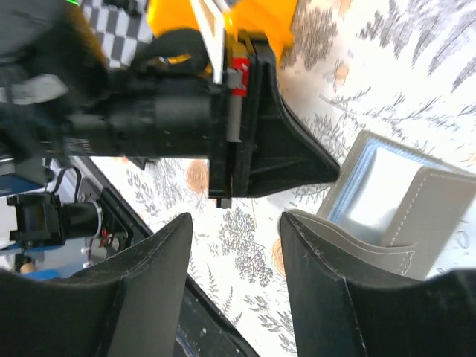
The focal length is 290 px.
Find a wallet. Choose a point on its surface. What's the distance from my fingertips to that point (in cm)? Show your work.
Where the fingertips would meet: at (235, 220), depth ≈ 14.9 cm
Wallet: at (374, 196), depth ≈ 21.1 cm
Ahead = object depth − fingertip depth = 21.1 − 14.9 = 6.2 cm
Right of the fingertips ≈ 10.0 cm
Down from the fingertips ≈ -0.9 cm
Straight-line distance = √(ahead² + right² + down²) = √(6.2² + 10.0² + (-0.9)²) = 11.8 cm
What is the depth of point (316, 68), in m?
0.248
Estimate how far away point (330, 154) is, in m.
0.240
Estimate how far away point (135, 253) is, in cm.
9.2
